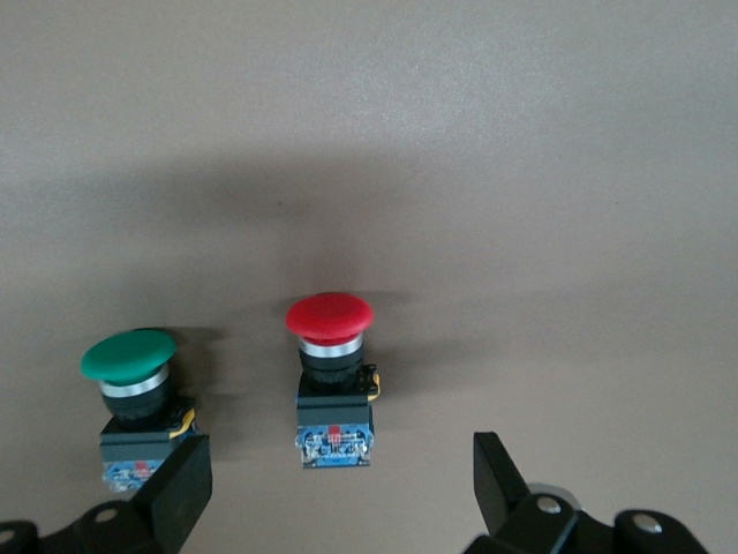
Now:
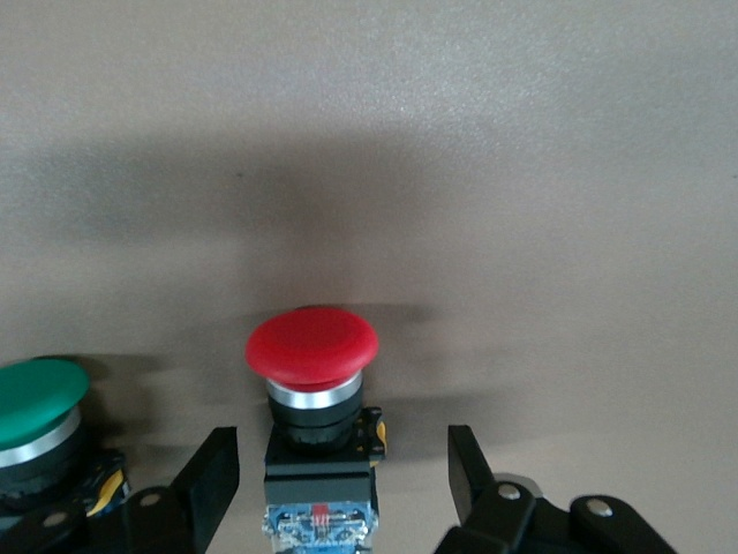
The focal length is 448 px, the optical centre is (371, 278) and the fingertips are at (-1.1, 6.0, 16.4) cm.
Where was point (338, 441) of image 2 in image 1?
[346, 383]
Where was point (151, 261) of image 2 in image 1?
[216, 260]
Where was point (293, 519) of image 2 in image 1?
[315, 437]
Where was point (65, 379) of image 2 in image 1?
[160, 343]
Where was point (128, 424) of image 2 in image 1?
[198, 377]
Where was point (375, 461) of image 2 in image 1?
[372, 396]
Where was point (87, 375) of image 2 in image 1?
[174, 341]
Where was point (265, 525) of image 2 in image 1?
[297, 442]
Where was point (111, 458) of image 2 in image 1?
[186, 401]
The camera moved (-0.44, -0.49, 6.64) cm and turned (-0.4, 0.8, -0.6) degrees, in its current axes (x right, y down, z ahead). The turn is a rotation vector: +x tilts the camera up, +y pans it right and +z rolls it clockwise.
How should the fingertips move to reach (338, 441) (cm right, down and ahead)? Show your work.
Same point in image 1: (346, 383)
Lens distortion: small
Corrected for the turn = (346, 383) rotated by (0.4, -0.8, 0.6) degrees = (339, 379)
Disparity in y = 379 - 441 = -62 px
Pixels from centre = 379 - 278 = 101 px
Depth = (focal length * move down - pixels from centre * move ahead) / disparity = (448 * (-0.49) - 101 * 6.64) / (-62) = (-219.52 - 670.64) / (-62) = -890.16 / (-62) = 14.4 cm
Right of the camera = (x - centre x) * depth / focal length = (338 - 371) * 14.4 / 448 = -1.1 cm
Down from the camera = (y - centre y) * depth / focal length = (441 - 278) * 14.4 / 448 = 5.2 cm
From the fingertips = (right, down, depth) - fingertips = (-1.1, 5.2, 14.4) - (-1.1, 6.0, 16.4) = (0.0, -0.8, -2.0) cm
Between the fingers? yes
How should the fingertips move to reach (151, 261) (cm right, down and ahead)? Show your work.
Same point in image 1: (216, 260)
Lens distortion: small
Corrected for the turn = (216, 260) rotated by (0.4, -0.8, 0.6) degrees = (209, 255)
Disparity in x = 209 - 151 = 58 px
Pixels from centre = 209 - 371 = -162 px
Depth = (focal length * move right - pixels from centre * move ahead) / disparity = (448 * (-0.44) - (-162) * 6.64) / 58 = (-197.12 - (-1075.68)) / 58 = 878.56 / 58 = 15.1 cm
Right of the camera = (x - centre x) * depth / focal length = (151 - 371) * 15.1 / 448 = -7.4 cm
Down from the camera = (y - centre y) * depth / focal length = (261 - 278) * 15.1 / 448 = -0.6 cm
From the fingertips = (right, down, depth) - fingertips = (-7.4, -0.6, 15.1) - (-1.1, 6.0, 16.4) = (-6.3, -6.6, -1.3) cm
Between the fingers? no
